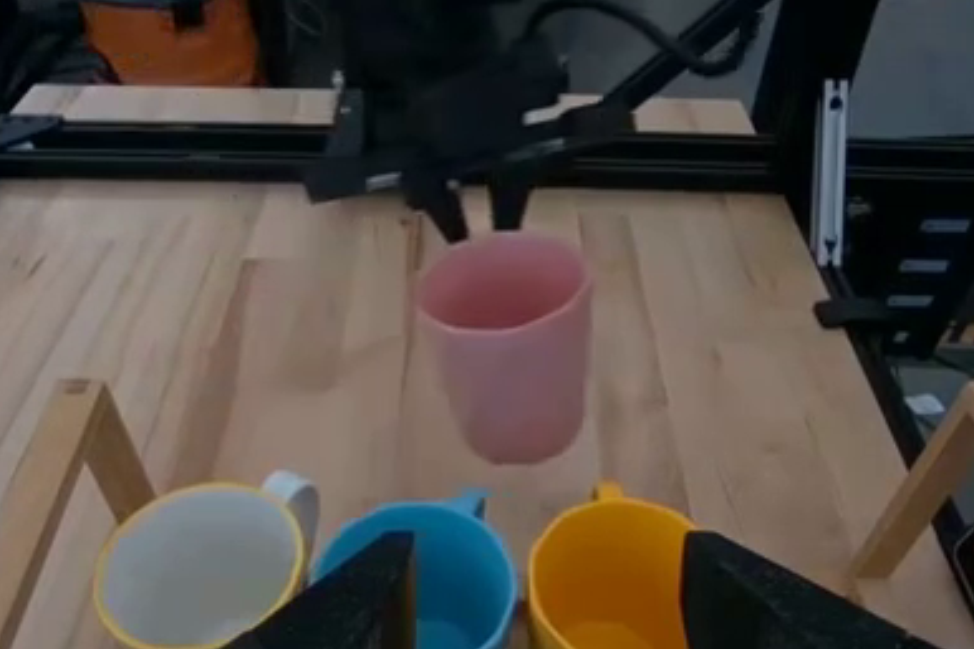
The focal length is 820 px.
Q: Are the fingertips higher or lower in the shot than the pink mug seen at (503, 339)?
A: lower
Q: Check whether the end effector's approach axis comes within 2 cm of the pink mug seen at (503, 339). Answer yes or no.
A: no
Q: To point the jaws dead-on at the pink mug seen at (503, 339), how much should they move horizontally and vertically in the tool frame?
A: left: 0.003 m, then down: 0.037 m
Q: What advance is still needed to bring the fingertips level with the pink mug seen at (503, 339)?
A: 0.290 m
